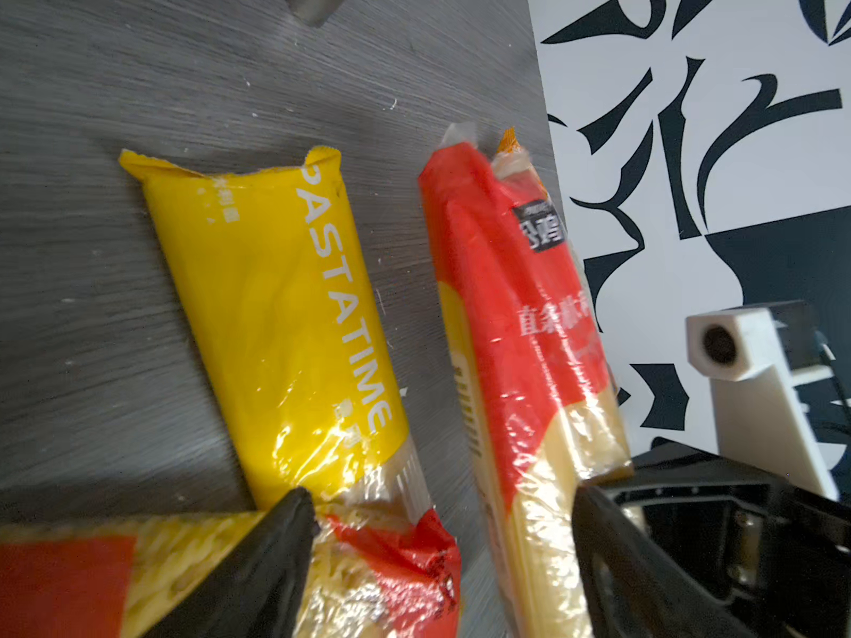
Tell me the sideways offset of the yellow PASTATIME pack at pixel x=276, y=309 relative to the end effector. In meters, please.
left by 0.069 meters

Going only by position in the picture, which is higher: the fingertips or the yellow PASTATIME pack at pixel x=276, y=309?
the yellow PASTATIME pack at pixel x=276, y=309

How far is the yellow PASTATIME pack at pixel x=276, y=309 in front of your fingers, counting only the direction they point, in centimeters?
roughly 7.4 centimeters

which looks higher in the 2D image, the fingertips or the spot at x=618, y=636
the fingertips

